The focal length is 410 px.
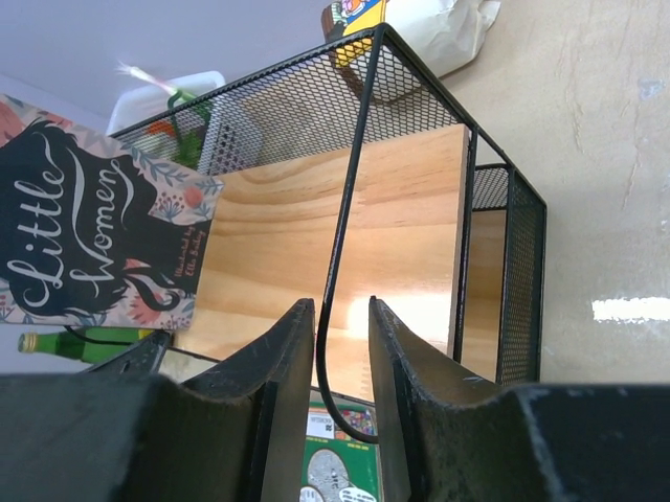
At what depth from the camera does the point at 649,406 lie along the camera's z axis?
0.03 metres

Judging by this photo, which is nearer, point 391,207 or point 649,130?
point 391,207

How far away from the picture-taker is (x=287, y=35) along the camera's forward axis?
0.53 m

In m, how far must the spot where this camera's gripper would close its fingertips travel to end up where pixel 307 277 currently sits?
0.12

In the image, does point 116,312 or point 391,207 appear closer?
point 391,207

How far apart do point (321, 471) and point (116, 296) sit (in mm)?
256

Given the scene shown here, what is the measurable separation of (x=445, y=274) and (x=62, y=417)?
18.8 cm

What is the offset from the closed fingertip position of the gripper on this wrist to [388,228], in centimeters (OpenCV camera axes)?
(2.7, -3.4, 8.3)

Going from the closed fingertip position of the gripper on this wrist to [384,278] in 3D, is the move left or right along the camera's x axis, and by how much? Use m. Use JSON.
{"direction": "right", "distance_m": 0.024}

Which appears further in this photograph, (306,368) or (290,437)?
(306,368)

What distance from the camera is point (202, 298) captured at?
1.104ft

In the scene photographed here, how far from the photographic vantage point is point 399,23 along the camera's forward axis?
0.35m

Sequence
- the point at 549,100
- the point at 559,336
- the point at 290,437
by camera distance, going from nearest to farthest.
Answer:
the point at 290,437 < the point at 559,336 < the point at 549,100

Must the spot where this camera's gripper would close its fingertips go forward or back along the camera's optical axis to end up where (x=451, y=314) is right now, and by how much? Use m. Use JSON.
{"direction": "forward", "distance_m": 0.051}

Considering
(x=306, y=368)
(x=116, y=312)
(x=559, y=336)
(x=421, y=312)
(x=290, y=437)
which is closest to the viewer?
(x=290, y=437)

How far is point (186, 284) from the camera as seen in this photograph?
336 mm

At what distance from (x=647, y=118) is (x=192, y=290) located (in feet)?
1.25

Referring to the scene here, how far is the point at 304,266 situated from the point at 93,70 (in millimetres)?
580

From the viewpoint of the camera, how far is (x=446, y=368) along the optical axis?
8.3cm

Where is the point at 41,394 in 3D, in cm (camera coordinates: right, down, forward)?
(-2.4, 1.1, 3.3)

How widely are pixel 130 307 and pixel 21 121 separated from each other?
0.446ft

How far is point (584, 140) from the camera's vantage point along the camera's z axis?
1.091 ft

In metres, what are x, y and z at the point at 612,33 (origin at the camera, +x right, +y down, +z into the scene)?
(0.221, -0.183, 0.333)

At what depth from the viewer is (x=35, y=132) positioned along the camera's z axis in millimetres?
236

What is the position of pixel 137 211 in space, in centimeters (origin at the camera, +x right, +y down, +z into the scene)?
(-14.8, -3.3, 29.4)

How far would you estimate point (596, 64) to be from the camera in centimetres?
33.7

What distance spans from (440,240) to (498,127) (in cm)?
22.5
